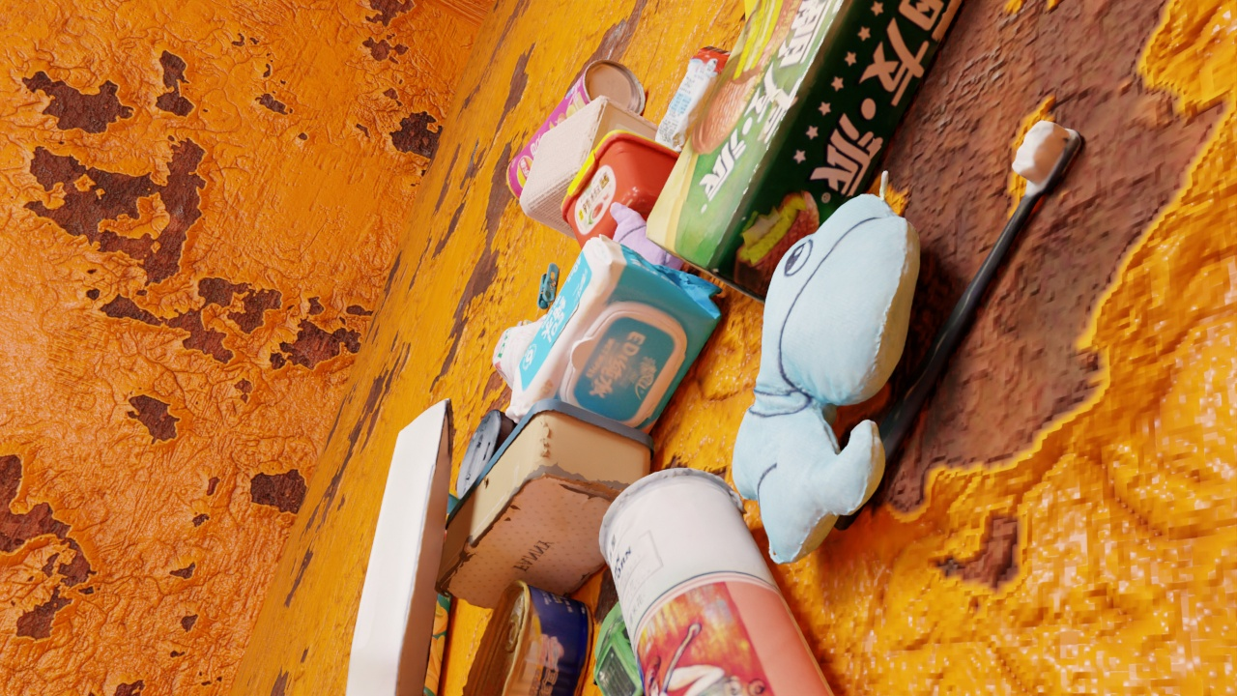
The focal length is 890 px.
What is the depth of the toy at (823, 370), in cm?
38.6
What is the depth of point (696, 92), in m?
0.697
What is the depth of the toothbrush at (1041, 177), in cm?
35.2
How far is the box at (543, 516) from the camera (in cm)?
57.0
